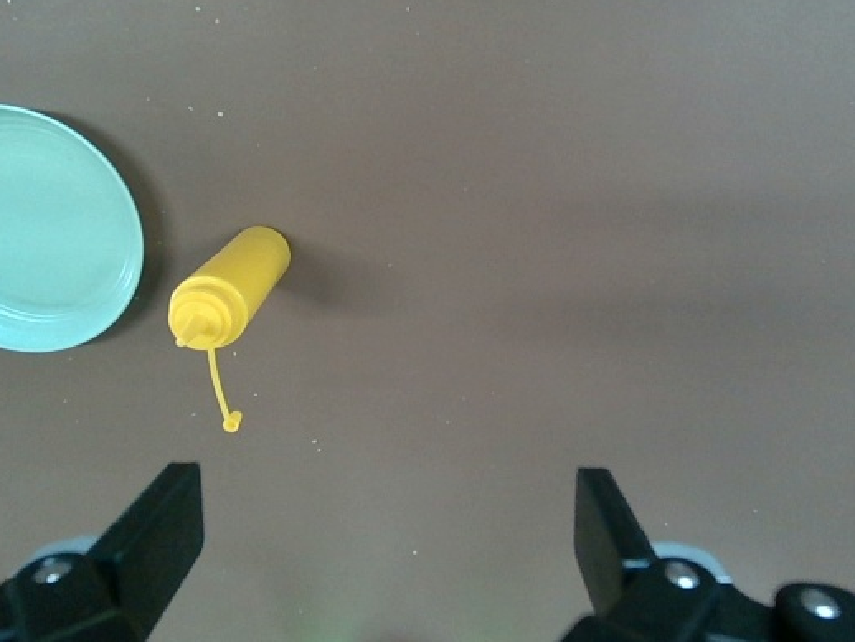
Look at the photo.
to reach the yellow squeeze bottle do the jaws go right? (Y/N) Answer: N
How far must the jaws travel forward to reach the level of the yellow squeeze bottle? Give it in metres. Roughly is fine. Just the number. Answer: 0.22
